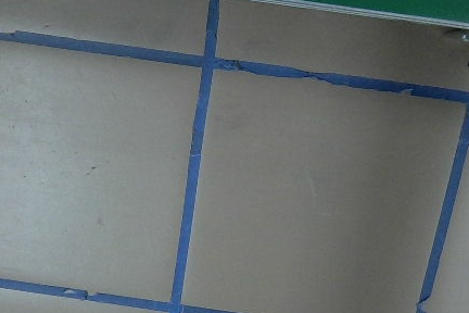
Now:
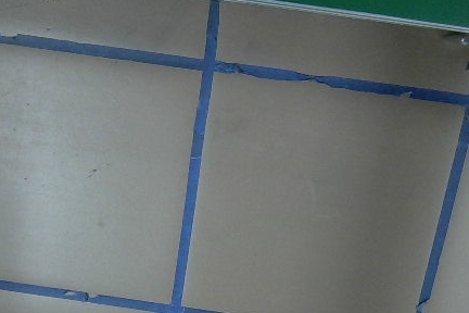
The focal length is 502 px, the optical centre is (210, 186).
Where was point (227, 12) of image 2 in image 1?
[227, 8]
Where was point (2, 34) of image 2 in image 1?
[1, 30]
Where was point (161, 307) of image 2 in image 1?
[160, 305]
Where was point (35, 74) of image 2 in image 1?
[33, 71]
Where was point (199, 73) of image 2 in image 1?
[198, 70]
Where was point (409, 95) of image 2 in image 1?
[410, 92]
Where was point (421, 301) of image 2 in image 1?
[422, 299]
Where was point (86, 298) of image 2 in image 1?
[85, 296]
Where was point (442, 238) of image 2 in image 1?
[443, 236]
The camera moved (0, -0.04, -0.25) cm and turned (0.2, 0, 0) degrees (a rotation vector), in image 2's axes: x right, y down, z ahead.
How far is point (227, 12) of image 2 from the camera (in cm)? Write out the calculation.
Match in image 1: (227, 8)
Lens distortion: small
Without the rotation = (227, 8) rotated by (-0.2, 0, 0) degrees = (227, 10)
Parallax in y = 10 − 12 = -2 px, too small to triangulate
Depth ≈ 44.1 cm
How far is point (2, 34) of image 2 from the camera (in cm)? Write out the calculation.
Match in image 1: (1, 30)
Lens distortion: small
Without the rotation = (1, 30) rotated by (-0.2, 0, 0) degrees = (1, 32)
Parallax in y = 32 − 34 = -2 px, too small to triangulate
Depth ≈ 45.2 cm
